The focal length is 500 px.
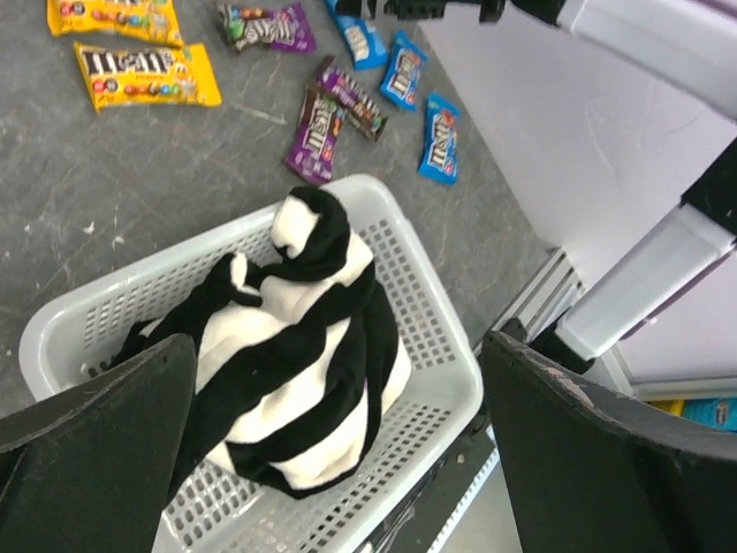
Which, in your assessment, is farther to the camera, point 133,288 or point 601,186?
point 601,186

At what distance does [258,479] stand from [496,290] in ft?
1.472

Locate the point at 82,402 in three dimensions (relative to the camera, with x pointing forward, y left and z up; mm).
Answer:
(88, 52, -23)

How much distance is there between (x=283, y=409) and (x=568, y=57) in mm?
636

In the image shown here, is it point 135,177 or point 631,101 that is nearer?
point 135,177

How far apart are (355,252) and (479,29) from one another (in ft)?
1.665

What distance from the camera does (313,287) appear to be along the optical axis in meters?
0.436

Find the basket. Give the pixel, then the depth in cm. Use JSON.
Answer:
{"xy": [446, 347], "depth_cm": 51.7}

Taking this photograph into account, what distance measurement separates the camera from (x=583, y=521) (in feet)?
0.285

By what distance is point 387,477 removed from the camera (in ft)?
1.442

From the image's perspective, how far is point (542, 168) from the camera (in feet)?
2.709

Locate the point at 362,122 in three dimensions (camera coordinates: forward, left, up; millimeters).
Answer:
(628, 9, 194)

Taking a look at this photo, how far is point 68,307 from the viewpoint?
29.8 cm

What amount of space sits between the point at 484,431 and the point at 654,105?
493mm

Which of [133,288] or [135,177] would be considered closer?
[133,288]

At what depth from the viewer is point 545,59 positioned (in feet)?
2.433

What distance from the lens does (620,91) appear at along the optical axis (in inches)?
27.75

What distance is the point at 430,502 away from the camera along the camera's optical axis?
56.3 cm
